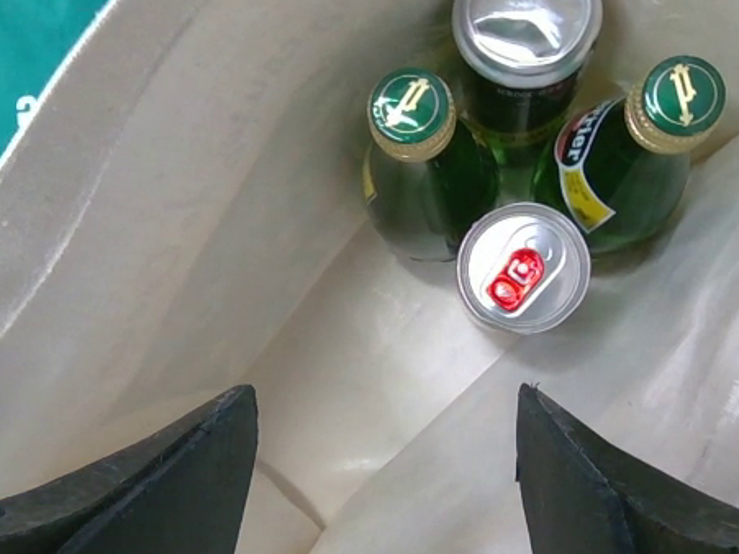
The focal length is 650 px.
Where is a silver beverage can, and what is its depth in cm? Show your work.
Location: (521, 256)
Edge pixels: (457, 268), (589, 268)
Apparent size = 589 - 457 = 132 px
True size ≈ 5.1 cm
Depth = focal length × true size / apparent size = 650 × 5.1 / 132 = 25.1 cm
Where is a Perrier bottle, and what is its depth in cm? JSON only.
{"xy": [613, 171], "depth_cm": 24.8}
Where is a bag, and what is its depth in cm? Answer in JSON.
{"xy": [166, 245], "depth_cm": 23.0}
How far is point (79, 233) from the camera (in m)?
0.185
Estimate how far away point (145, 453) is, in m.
0.102
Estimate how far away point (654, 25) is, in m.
0.257
